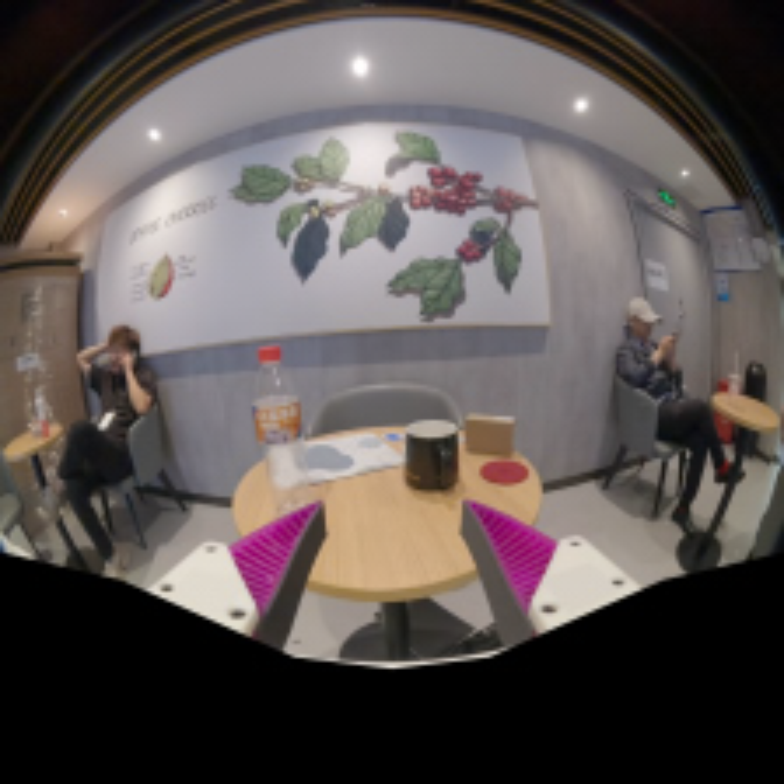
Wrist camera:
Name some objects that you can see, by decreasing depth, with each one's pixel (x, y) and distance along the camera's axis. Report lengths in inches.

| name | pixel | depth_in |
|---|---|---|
| gray chair | [362, 404] | 56.3 |
| beige cap | [638, 309] | 55.0 |
| botanical wall picture | [162, 274] | 52.0 |
| botanical wall picture | [330, 208] | 51.9 |
| gray chair | [638, 414] | 48.6 |
| gray chair | [145, 442] | 48.5 |
| white paper sheet | [327, 460] | 24.9 |
| brown cardboard box | [484, 435] | 24.1 |
| red round coaster | [495, 470] | 21.3 |
| black mug | [432, 449] | 18.7 |
| plastic bottle | [274, 407] | 14.2 |

